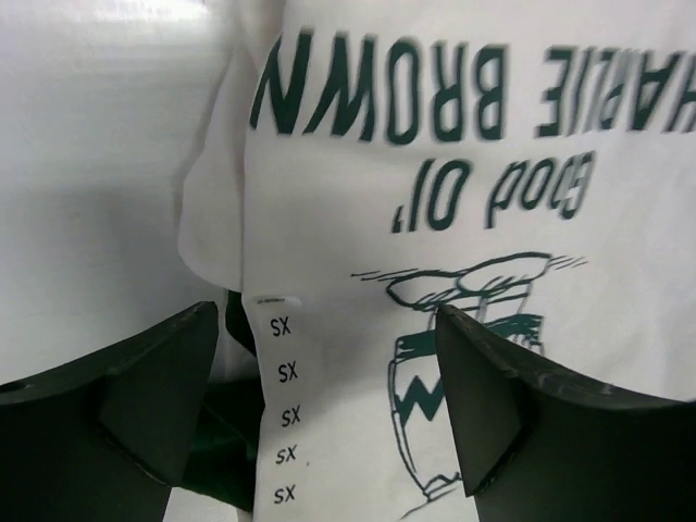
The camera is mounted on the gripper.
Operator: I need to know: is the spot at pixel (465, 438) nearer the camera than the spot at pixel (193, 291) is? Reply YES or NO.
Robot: YES
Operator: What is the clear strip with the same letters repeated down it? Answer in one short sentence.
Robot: It is a size sticker.
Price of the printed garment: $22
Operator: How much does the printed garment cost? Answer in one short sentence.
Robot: The printed garment costs $22.
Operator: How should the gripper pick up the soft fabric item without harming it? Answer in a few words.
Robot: Pinch a fold and lift gently.
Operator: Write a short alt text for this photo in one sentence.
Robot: A robot gripper's dark fingers hover over a white garment with dark green print, seen upside down.
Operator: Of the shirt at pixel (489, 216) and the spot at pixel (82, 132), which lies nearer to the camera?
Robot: the spot at pixel (82, 132)
